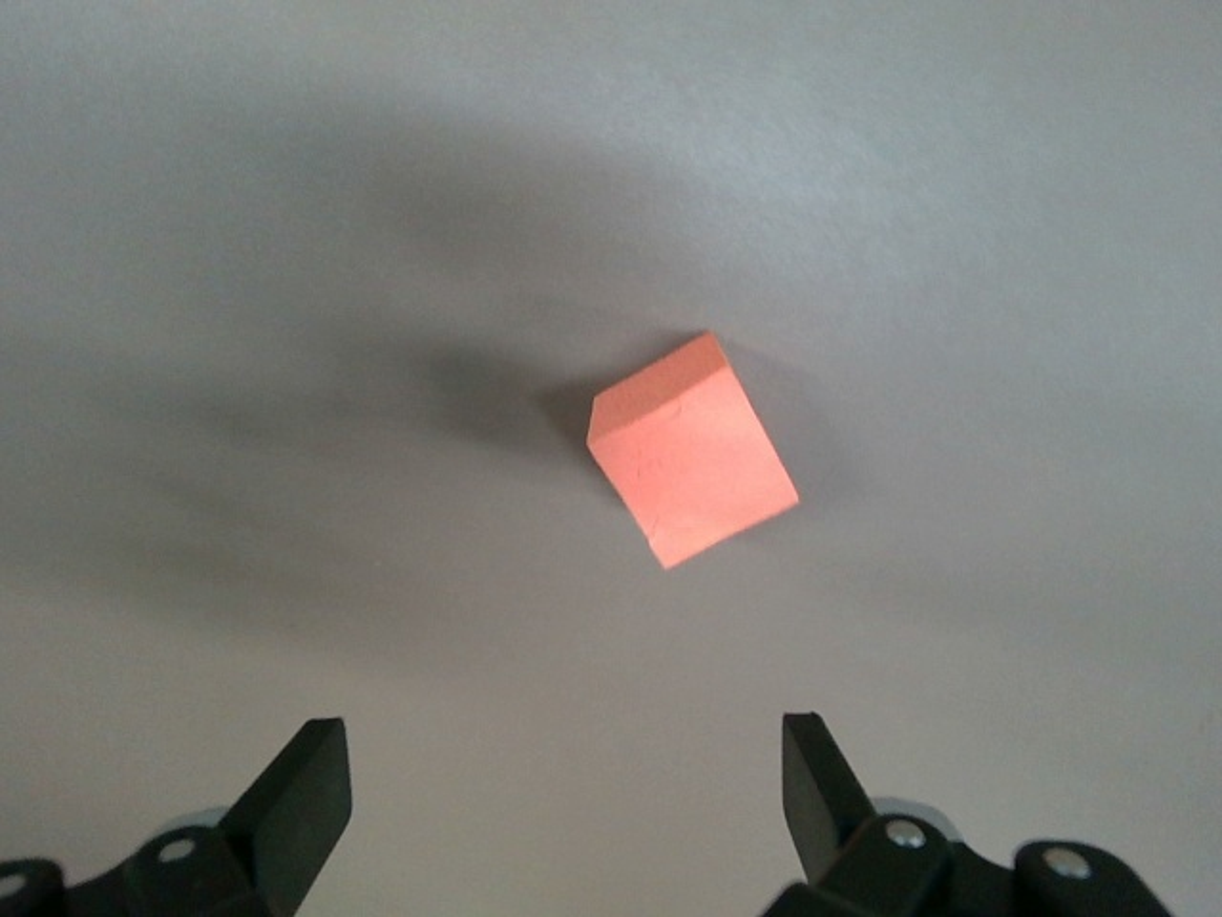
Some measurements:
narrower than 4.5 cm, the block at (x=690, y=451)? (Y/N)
N
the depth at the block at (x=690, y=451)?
27.5 cm
